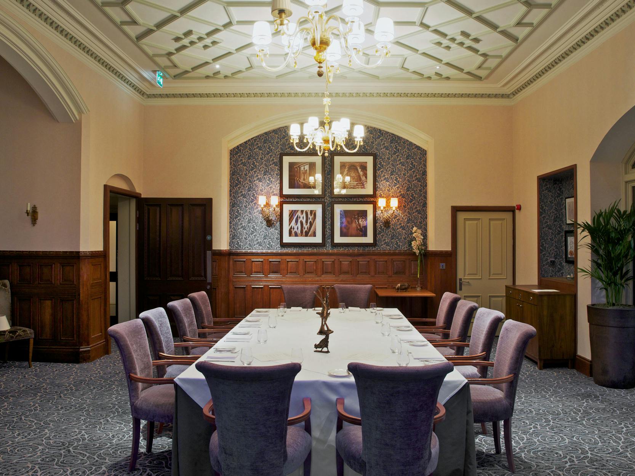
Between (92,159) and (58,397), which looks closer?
(58,397)

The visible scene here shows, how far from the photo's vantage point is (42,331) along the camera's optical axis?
228 inches

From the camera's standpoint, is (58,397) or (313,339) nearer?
(313,339)

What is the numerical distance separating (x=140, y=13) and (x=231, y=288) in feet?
13.5

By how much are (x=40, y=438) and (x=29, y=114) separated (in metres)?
4.16

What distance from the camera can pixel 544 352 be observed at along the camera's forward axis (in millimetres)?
5392

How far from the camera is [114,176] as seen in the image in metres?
6.61

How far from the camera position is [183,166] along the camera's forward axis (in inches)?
290

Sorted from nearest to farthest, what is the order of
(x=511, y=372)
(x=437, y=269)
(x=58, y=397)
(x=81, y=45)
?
(x=511, y=372) → (x=58, y=397) → (x=81, y=45) → (x=437, y=269)

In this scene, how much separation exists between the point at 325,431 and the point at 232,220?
17.6 feet

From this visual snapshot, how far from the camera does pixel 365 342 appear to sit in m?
3.45

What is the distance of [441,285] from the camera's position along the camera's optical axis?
23.6ft

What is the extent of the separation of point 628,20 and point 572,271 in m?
3.16

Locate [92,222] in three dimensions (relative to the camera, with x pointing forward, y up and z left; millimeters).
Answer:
(5895, 208, 2946)

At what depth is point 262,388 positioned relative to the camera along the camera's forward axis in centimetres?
206

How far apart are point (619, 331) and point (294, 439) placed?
3952 mm

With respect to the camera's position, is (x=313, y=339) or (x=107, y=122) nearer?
(x=313, y=339)

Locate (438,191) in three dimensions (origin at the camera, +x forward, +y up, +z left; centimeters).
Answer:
(722, 76, -198)

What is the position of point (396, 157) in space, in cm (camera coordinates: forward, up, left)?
(756, 137, -135)

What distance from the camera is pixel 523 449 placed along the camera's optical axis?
10.9ft

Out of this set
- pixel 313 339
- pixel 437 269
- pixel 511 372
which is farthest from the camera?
pixel 437 269

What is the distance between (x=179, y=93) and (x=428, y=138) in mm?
4120

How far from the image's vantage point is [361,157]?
24.6 feet
